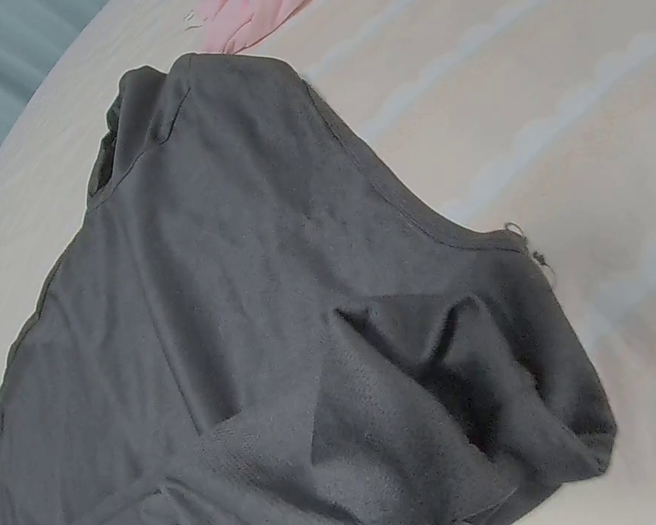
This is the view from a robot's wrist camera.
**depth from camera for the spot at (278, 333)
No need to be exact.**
18 cm.

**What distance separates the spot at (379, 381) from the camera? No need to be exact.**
11 cm.

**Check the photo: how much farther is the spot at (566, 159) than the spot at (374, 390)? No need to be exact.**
4 cm.

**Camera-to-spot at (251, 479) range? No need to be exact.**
14 cm.

